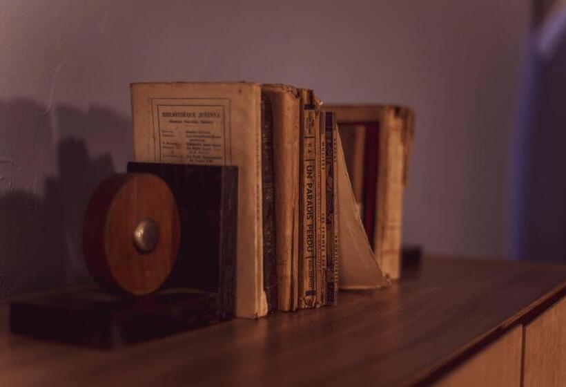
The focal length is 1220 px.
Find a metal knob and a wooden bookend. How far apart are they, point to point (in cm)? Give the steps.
Metal knob: at (146, 236), depth ≈ 94.0 cm
Wooden bookend: at (150, 260), depth ≈ 94.8 cm
Gap in the image plane ≈ 2.0 cm
Depth gap = 94.8 − 94.0 = 0.8 cm
Straight-line distance = √(gap in the image plane² + depth gap²) = √(2.0² + 0.8²) = 2.2 cm
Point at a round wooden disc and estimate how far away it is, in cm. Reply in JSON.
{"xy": [131, 233], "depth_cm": 92.8}
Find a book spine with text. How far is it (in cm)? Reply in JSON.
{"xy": [308, 201], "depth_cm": 104.4}
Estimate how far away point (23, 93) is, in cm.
104.0
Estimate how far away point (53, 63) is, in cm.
106.6
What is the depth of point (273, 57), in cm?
136.9
